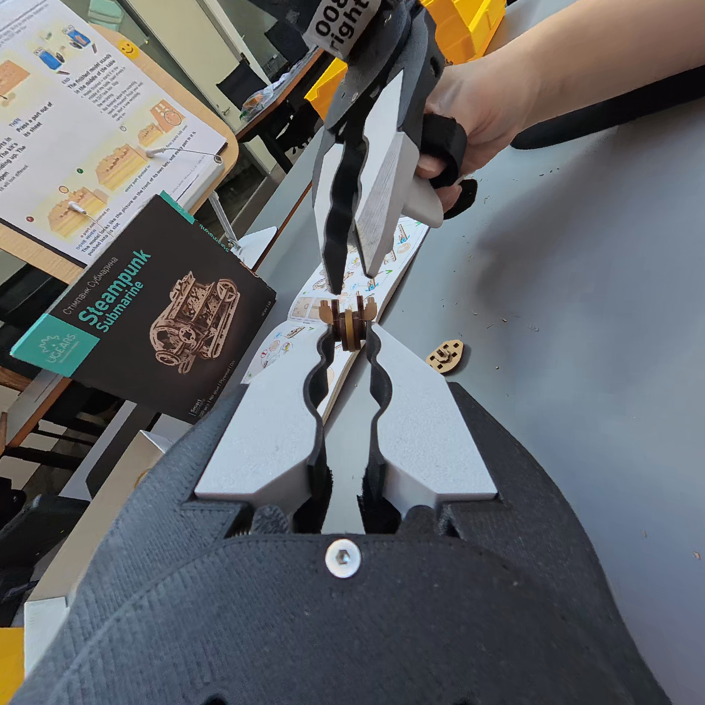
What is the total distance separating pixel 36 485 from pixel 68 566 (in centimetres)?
411.2

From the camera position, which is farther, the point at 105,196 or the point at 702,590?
the point at 105,196

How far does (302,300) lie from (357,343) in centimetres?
23.4

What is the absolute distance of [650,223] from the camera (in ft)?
0.595

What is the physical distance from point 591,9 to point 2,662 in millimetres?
677

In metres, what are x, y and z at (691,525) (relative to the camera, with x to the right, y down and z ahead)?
(0.130, 0.066, 0.114)

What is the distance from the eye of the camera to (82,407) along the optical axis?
1.379 m

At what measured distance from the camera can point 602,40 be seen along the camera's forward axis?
18.2 centimetres

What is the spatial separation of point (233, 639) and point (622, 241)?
260mm

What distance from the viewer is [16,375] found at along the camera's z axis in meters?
1.881

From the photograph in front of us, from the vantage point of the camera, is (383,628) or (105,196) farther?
(105,196)

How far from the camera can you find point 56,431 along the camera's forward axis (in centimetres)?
311.3

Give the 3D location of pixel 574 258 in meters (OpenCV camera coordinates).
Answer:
(0.148, -0.063, 0.197)

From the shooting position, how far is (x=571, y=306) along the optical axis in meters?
0.182

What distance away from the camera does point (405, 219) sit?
1.097 ft

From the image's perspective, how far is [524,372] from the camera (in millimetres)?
178

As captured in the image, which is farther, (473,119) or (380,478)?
(473,119)
